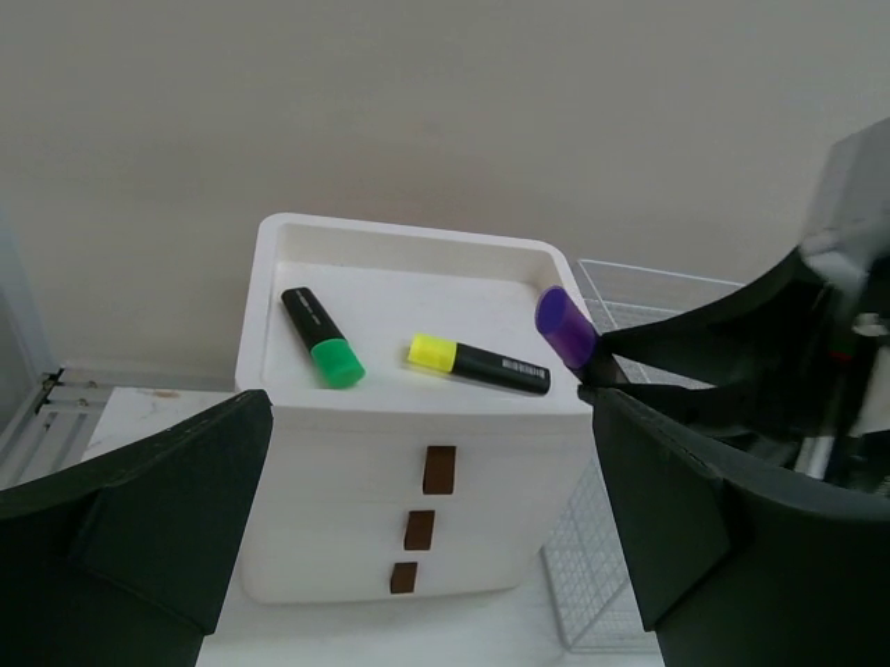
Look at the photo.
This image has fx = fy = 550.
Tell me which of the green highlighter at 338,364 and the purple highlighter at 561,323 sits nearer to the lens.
The purple highlighter
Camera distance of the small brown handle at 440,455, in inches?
About 14.6 inches
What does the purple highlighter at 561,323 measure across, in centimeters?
About 2.1 centimeters
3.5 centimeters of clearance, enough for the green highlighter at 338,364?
Yes
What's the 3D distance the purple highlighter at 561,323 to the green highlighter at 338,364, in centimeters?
About 17.3 centimeters
